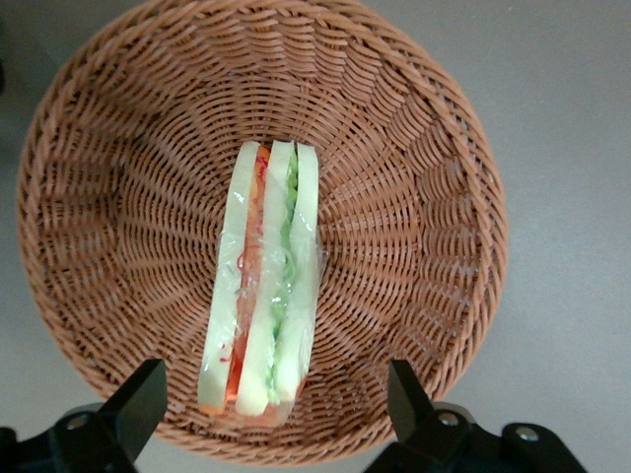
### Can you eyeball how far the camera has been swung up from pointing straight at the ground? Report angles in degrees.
12 deg

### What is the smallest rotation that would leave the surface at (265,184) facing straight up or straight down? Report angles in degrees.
45 deg

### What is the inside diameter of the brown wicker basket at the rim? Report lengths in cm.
27.8 cm

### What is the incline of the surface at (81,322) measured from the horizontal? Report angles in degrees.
54 deg

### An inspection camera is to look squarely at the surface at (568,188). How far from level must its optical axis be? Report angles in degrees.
90 deg

